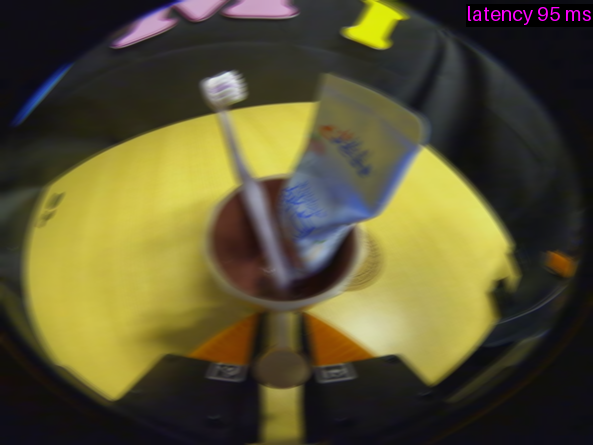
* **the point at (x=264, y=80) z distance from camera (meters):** 0.356
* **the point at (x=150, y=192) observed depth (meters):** 0.240
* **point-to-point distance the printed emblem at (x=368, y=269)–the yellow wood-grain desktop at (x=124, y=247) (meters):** 0.314
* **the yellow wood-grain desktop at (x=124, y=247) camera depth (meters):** 0.187
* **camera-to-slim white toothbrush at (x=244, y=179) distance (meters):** 0.103
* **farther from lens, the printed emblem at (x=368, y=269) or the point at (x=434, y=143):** point at (x=434, y=143)
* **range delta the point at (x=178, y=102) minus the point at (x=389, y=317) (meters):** 0.116
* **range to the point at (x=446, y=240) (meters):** 0.254
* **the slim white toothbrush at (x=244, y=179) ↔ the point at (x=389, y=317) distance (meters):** 0.217
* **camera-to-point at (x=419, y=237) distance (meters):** 0.251
